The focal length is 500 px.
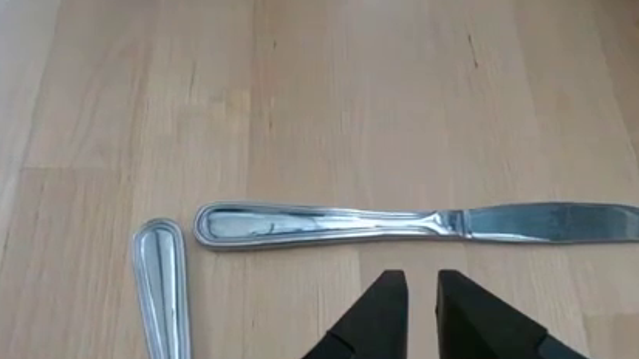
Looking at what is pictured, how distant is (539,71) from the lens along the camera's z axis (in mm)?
255

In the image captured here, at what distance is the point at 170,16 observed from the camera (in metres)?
0.267

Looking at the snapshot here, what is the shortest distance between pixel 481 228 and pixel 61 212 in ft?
0.581

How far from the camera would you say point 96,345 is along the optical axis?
192mm

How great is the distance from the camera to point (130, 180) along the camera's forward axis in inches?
8.84

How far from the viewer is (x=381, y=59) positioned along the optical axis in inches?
10.12

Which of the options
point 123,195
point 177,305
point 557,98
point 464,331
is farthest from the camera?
point 557,98

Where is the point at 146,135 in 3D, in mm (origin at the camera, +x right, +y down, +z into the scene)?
(-77, -19, 235)

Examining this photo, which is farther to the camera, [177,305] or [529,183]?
[529,183]

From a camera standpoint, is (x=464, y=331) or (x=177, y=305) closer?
(x=464, y=331)

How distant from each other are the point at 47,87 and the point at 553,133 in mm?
240

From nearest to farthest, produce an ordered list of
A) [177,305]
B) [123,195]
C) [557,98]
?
[177,305] → [123,195] → [557,98]

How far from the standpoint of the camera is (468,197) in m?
0.222

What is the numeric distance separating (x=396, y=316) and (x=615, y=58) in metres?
0.252

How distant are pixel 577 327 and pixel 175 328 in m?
0.162

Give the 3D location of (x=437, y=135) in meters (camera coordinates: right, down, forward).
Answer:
(0.057, -0.021, 0.237)

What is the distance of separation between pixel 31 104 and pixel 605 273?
10.52 inches

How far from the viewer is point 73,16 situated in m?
0.266

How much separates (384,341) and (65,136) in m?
0.207

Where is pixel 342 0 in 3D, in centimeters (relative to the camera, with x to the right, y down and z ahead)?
(1.3, -9.5, 27.5)

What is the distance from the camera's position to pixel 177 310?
19.6cm

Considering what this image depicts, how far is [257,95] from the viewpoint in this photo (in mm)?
246

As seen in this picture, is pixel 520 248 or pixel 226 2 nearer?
pixel 520 248
